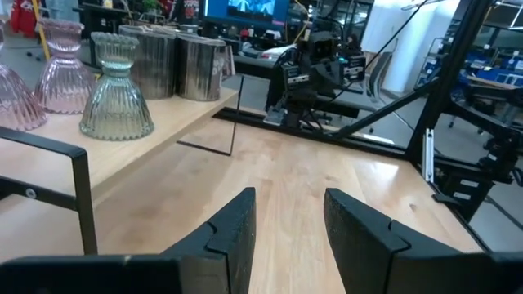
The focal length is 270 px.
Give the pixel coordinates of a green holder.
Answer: (114, 90)
